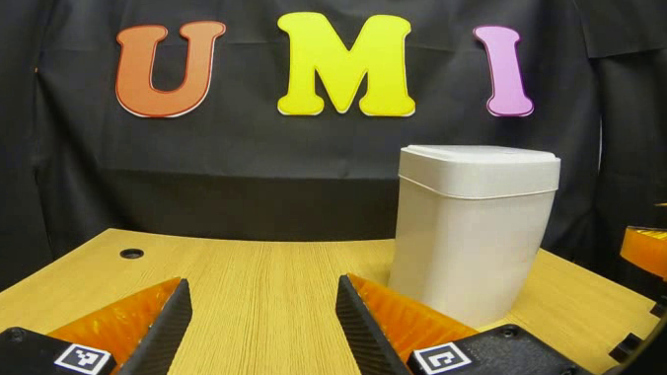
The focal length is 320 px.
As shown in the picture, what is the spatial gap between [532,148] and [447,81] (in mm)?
342

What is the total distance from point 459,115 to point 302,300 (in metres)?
0.606

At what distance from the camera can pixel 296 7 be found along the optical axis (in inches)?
25.34

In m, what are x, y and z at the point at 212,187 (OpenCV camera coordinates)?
(-0.269, 0.002, 0.670)

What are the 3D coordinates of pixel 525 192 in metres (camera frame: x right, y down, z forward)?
(0.231, 0.015, 0.327)

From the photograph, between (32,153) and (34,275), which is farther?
(32,153)

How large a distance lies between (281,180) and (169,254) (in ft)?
1.001

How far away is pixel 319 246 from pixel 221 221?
0.232 meters

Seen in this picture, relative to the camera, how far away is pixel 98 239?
0.552 meters

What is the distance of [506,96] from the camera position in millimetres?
724

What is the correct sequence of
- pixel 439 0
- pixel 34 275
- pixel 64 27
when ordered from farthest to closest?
1. pixel 439 0
2. pixel 64 27
3. pixel 34 275

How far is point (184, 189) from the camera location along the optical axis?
2.155 feet

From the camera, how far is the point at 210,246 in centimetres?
63.1

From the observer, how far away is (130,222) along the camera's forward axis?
64.6 cm

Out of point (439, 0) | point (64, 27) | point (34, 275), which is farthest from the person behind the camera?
point (439, 0)

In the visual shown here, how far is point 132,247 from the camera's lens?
21.92 inches

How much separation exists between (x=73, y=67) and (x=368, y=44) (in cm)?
74.8

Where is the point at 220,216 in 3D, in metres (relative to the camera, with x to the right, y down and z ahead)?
(-0.255, 0.080, 0.688)

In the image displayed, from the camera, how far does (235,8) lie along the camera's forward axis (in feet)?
2.026

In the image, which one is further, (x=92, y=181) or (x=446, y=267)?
(x=92, y=181)

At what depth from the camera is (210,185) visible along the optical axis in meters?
0.668

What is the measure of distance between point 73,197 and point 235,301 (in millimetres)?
534

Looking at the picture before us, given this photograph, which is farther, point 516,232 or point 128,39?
point 128,39
